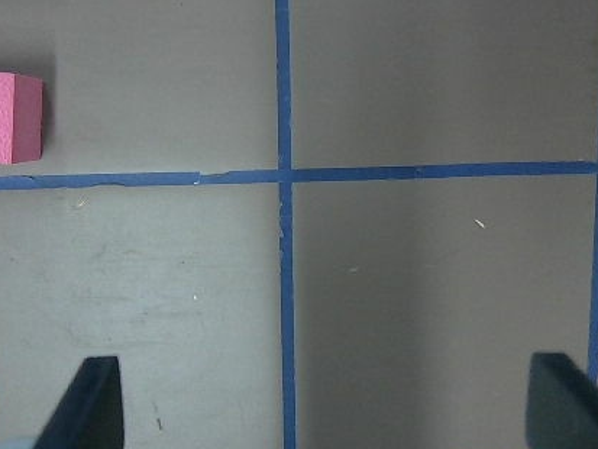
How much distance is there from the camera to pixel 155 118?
49.6cm

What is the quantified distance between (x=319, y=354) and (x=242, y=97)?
20.7 centimetres

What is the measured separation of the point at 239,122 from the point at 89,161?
0.12 m

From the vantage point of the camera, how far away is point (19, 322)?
516 mm

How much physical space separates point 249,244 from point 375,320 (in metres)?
0.12

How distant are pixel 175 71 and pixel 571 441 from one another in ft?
1.38

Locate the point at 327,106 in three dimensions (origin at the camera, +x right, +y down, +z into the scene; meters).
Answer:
(0.021, -0.088, 0.501)

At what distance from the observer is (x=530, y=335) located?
541mm

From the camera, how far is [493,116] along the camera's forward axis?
0.51 metres

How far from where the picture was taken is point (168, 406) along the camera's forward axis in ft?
1.75

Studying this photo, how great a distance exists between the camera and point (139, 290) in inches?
20.36

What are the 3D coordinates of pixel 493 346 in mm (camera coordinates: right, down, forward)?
(152, 96, 541)

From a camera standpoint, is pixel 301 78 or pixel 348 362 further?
pixel 348 362

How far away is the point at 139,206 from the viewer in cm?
50.6

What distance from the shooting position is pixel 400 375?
1.775ft

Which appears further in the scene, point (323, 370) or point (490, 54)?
point (323, 370)

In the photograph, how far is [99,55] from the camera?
0.49m

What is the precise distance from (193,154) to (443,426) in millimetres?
293

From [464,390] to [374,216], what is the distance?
158 mm

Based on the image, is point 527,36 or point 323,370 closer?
point 527,36

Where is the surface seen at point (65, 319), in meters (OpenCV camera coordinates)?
(-0.180, 0.073, 0.518)
